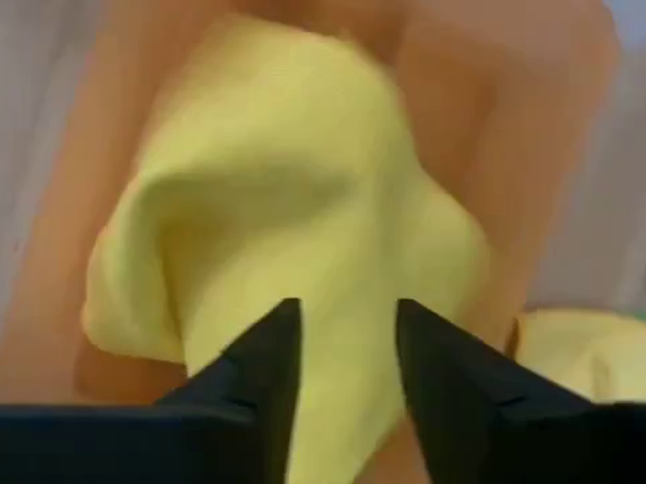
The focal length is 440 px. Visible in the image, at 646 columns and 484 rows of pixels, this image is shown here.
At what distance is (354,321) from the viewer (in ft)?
0.54

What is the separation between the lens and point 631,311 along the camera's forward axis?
273 millimetres

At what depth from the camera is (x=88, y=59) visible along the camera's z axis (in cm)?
20.8

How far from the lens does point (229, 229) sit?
16.9 cm

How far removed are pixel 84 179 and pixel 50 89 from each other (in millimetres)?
45

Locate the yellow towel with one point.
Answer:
(345, 356)

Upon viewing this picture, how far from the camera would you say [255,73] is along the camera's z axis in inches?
6.82

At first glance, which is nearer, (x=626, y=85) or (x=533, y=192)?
(x=533, y=192)

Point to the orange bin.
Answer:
(513,148)

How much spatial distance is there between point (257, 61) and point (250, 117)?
33 mm

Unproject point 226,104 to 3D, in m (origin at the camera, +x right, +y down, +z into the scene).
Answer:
(-0.037, -0.053, 0.167)

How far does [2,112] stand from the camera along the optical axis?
8.04 inches

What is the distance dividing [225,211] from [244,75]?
0.185 feet

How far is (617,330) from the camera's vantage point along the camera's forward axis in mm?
253

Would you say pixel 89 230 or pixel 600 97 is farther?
pixel 600 97

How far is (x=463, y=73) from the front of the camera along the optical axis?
0.23 metres

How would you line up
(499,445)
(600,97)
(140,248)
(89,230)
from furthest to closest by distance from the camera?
(600,97) > (89,230) > (140,248) > (499,445)

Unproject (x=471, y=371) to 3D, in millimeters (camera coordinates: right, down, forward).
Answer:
(23, 21, 69)

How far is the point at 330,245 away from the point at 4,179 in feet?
0.55
